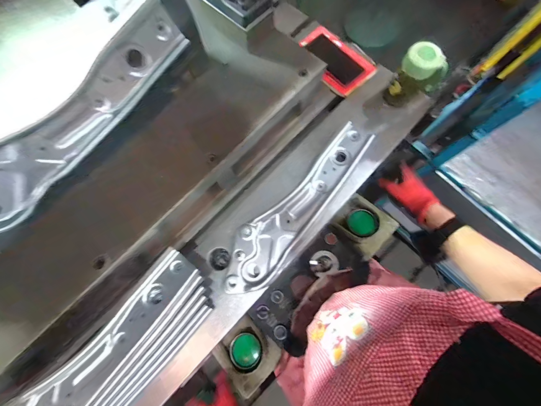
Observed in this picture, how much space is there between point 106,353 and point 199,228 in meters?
0.27

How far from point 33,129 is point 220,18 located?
38.0 centimetres

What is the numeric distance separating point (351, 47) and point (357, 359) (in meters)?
0.71

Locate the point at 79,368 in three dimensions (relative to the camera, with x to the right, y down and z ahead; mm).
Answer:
(-312, 271, 395)

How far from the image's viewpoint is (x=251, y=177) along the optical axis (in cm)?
56.2

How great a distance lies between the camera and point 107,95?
1.196ft

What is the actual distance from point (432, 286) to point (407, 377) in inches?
14.12

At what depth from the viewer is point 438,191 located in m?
0.85

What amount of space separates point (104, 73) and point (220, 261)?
0.40 meters

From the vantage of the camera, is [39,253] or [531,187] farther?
[531,187]

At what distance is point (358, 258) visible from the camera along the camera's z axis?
0.62m

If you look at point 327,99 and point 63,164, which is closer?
point 63,164

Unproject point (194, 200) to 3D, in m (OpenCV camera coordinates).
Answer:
(-0.174, -0.005, 0.553)

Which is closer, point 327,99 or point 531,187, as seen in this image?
point 327,99

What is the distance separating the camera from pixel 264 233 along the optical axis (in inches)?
18.99

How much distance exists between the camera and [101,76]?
13.57 inches

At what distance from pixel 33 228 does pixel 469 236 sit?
0.86m

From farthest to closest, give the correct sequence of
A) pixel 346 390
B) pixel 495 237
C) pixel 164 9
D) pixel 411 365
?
pixel 495 237
pixel 164 9
pixel 346 390
pixel 411 365

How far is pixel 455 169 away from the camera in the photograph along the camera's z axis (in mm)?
833

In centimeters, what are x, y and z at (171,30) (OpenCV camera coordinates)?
(-15.0, -26.3, 36.7)

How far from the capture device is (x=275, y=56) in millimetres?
569

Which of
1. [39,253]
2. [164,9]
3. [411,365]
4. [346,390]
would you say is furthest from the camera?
[39,253]

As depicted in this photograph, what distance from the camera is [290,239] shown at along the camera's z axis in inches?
18.83
